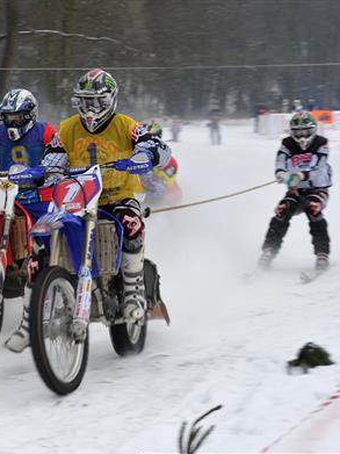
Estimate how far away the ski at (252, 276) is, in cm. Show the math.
Edges: (242, 279), (265, 271)
Actual size ≈ 30.4 cm
Size in the image = √((265 - 242)² + (279 - 271)²) = 24 px
Focal length ≈ 1830 px
Depth = focal length · actual size / size in the image = 1830 · 30.4 / 24 = 2318.0 cm
